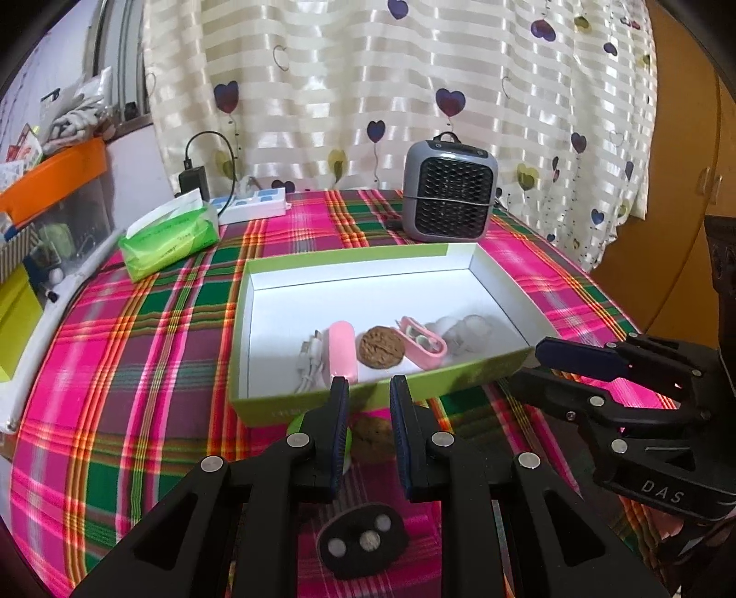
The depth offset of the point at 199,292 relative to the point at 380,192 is -25.5 cm.
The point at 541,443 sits 15.7 cm from the camera.
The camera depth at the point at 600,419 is 7.8 cm.
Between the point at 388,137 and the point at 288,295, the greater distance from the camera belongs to the point at 388,137.
